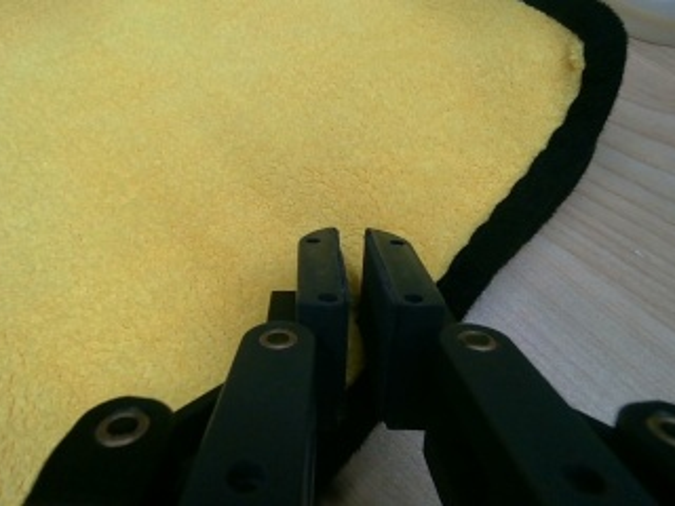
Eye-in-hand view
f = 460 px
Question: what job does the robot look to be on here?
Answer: Handling a cloth, maybe grasping or folding it

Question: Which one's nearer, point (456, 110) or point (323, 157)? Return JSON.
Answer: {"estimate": "point (323, 157)"}

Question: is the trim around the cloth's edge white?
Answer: No, the trim around the cloth's edge is black.

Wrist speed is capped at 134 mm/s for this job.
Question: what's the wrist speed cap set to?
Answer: The wrist speed cap is 134 mm/s.

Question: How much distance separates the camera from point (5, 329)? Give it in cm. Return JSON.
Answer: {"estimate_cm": 9.0}

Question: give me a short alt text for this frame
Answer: Gripper over a yellow cloth's edge

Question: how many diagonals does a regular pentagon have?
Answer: Five

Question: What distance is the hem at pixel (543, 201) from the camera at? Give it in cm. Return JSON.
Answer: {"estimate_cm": 13.2}

